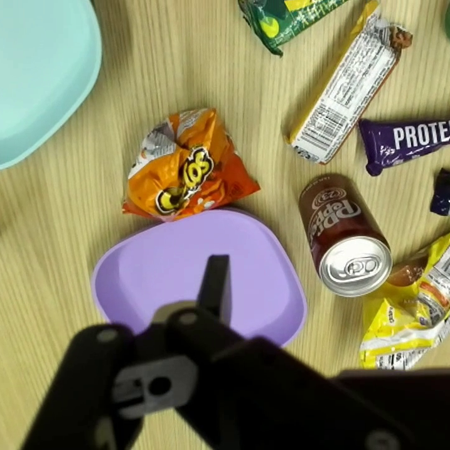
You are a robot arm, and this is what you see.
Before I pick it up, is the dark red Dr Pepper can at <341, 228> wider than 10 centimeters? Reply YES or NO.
NO
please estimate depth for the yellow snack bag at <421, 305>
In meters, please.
It's roughly 0.436 meters from the lens.
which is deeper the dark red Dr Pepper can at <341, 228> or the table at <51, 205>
Probably the table.
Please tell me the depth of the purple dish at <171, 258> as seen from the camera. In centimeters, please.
The purple dish at <171, 258> sits about 44.5 centimeters away.
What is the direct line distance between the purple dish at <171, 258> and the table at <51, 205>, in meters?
That's roughly 0.117 meters.
